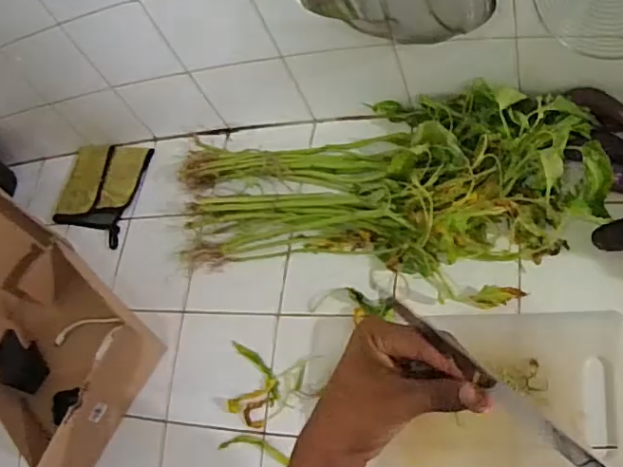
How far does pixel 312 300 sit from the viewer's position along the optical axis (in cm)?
75.7

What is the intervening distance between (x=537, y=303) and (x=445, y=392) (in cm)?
35.8

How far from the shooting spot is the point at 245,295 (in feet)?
2.624

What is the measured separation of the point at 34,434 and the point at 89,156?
1.610 feet

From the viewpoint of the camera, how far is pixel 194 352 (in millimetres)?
788

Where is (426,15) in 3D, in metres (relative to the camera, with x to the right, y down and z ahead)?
(0.115, -0.243, 0.612)

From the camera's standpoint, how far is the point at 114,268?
2.995 feet

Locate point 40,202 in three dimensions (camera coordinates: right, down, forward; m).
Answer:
(-0.583, -0.071, 1.148)

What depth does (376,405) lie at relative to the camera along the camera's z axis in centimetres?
35.8

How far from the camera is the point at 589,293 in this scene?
2.062ft

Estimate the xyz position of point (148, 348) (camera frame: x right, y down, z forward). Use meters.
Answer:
(-0.235, 0.153, 0.794)

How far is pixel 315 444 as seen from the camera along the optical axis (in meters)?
0.385

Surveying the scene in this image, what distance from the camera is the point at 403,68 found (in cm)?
75.9

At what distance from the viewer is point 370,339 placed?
0.377 m
